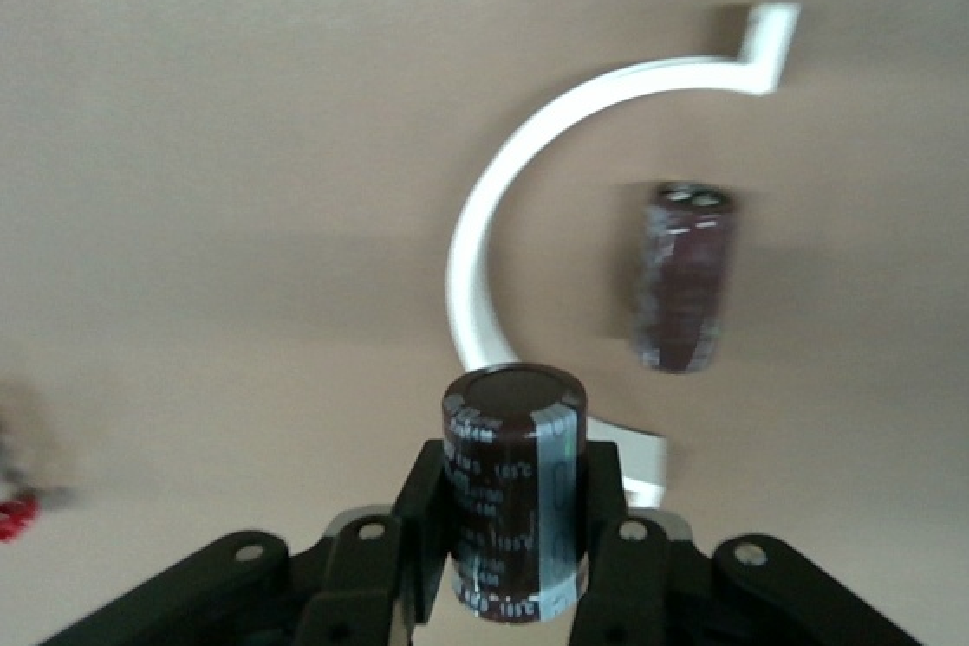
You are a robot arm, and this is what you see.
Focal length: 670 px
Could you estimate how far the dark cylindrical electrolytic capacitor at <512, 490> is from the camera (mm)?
126
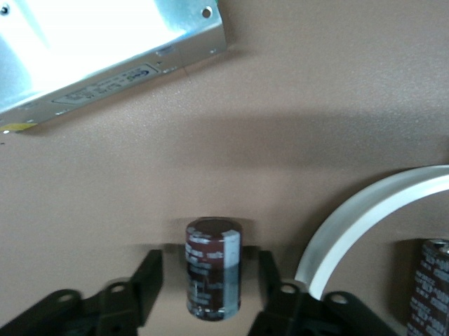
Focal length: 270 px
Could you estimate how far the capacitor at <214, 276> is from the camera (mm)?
128
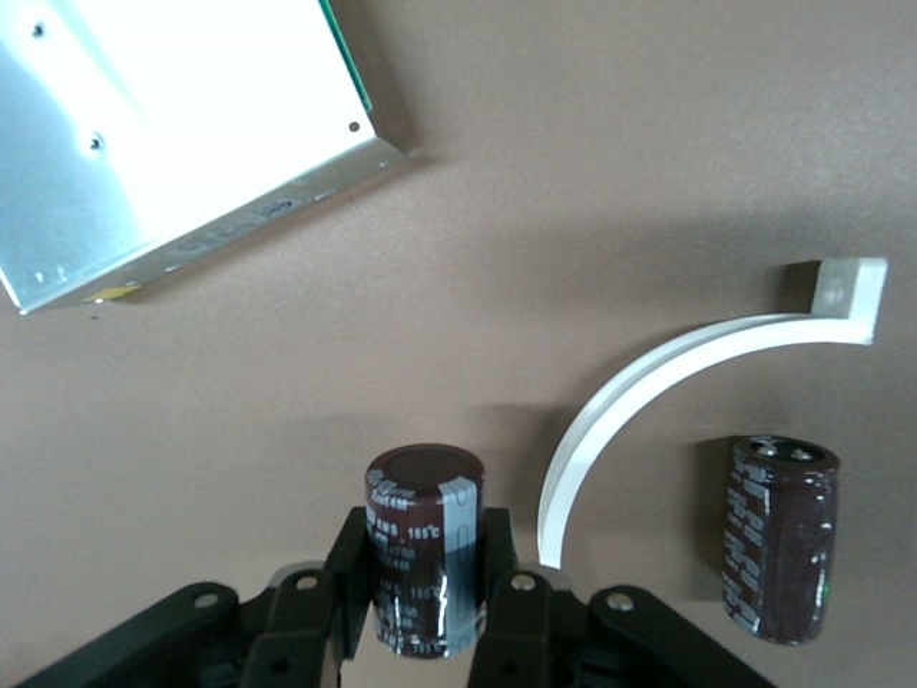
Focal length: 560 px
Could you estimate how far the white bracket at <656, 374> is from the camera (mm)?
169
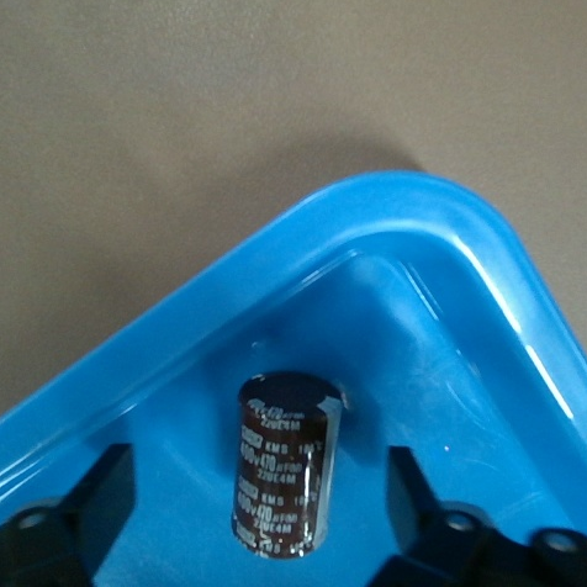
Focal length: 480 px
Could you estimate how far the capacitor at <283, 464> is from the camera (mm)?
126
